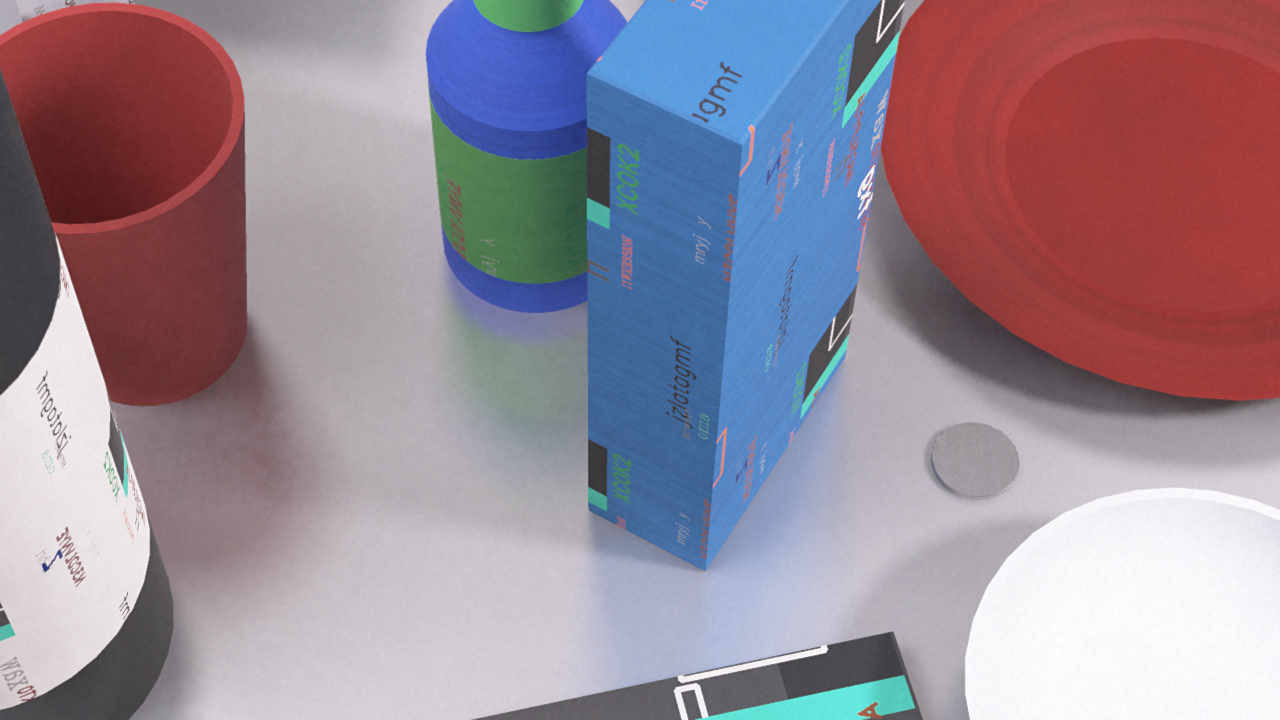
1. Quick one: depth of the box near (723, 246)? (in meters)
Close to 0.492 meters.
2. How far is the cup near (128, 152) to the coin near (975, 461)? (in meters)
Looks like 0.256 meters.
3. Work out how far point (600, 513) is from the camera's viewpoint. (in meters)
The depth is 0.621 meters.
4. For the log: distance between point (770, 402) and the box near (723, 246)? (in meters)
0.107 meters
5. Point (59, 541) or point (770, 402): which one is farther away from the camera?
Looks like point (770, 402).
6. What is the distance between the camera and the coin near (975, 461)? (in meters)
0.633 meters, roughly.
